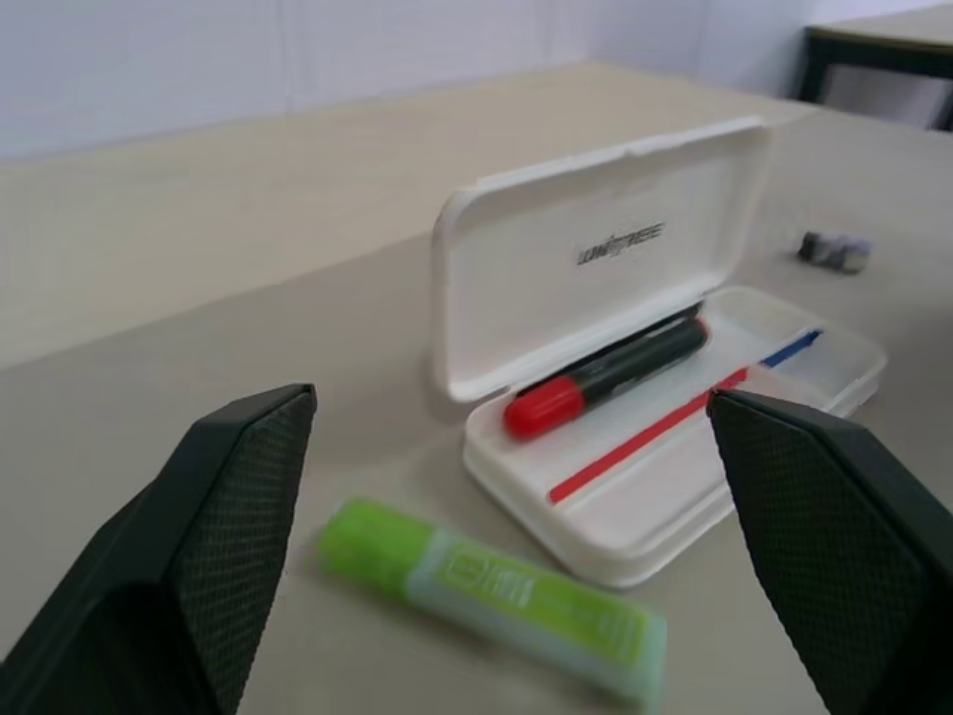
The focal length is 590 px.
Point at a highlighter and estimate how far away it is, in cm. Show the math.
Pixel: (492, 598)
Edge pixels: (328, 523), (663, 665)
Apparent size = √((663 − 328)² + (665 − 523)²) = 364 px
True size ≈ 10.8 cm
Distance from the camera = focal length × true size ÷ apparent size = 590 × 10.8 ÷ 364 = 17.5 cm
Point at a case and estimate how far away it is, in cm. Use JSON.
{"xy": [596, 268], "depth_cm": 23.4}
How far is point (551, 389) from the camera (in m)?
0.231
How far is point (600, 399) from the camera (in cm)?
23.9
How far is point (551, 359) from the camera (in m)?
0.238
